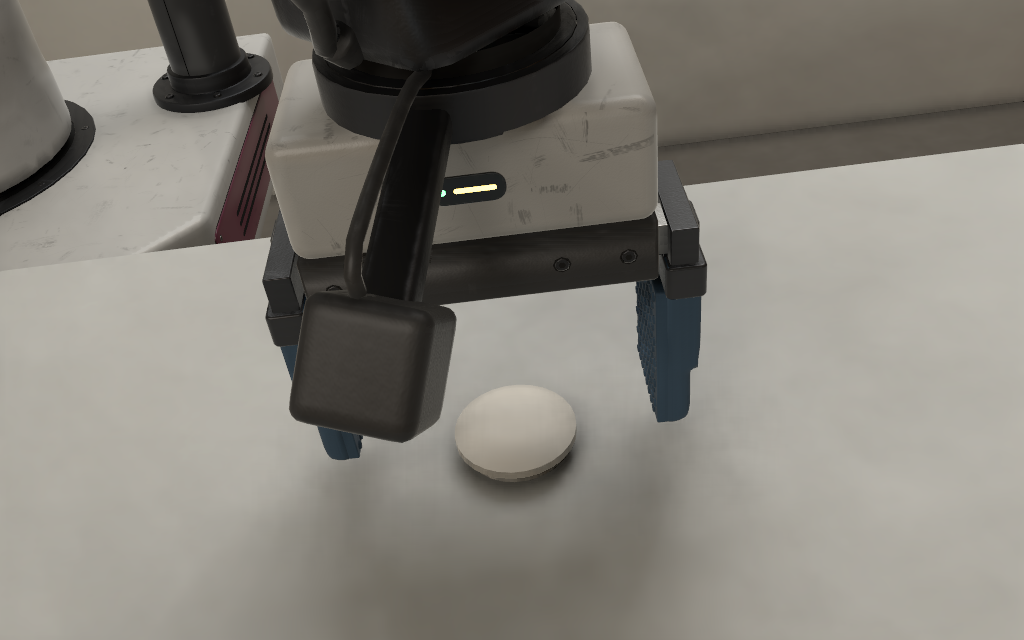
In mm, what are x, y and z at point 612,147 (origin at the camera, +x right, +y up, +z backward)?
(24, 42, -235)

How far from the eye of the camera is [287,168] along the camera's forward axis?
0.233 meters

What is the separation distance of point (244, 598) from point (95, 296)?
198 mm

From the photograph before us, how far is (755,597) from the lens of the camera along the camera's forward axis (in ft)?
0.916

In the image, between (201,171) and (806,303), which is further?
(201,171)

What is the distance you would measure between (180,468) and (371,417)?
203 millimetres

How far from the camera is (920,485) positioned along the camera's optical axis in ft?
0.998

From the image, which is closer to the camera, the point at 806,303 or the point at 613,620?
the point at 613,620

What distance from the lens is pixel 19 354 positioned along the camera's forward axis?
40.8 centimetres

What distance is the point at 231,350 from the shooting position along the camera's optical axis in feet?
1.295

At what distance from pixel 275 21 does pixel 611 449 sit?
161.7cm

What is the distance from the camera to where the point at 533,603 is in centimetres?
28.6

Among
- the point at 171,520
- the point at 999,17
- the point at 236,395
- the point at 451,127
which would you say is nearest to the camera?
the point at 451,127

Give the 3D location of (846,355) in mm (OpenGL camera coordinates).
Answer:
(122, -13, -353)

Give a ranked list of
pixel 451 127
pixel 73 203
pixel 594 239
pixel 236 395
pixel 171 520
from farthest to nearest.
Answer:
pixel 73 203
pixel 236 395
pixel 171 520
pixel 594 239
pixel 451 127

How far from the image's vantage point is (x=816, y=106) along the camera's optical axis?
1.937 meters

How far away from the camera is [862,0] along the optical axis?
1806 millimetres

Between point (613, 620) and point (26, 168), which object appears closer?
point (613, 620)

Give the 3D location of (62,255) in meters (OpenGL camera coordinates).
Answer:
(-0.265, 0.038, -0.570)

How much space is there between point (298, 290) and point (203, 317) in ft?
0.530

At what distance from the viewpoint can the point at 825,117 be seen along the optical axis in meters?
1.954

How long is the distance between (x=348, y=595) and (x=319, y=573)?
0.014m

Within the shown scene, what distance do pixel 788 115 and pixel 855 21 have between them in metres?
0.214
